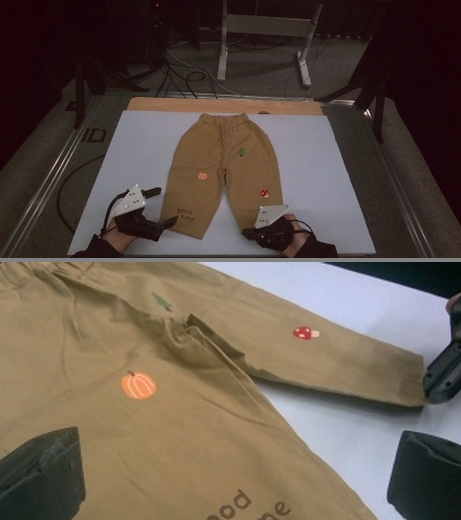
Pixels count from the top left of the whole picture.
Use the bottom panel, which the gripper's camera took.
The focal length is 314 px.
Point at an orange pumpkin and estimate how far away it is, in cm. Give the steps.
Location: (138, 386)
Endpoints: (122, 385), (155, 385)
Span in the image = 155 - 122 = 33 px
Actual span ≈ 2.5 cm
Depth = focal length * actual span / span in the image = 314 * 2.5 / 33 = 23.8 cm
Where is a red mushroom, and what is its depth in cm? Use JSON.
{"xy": [306, 333], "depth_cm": 33.9}
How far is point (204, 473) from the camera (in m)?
0.190
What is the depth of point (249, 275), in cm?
45.7
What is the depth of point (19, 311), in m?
0.297
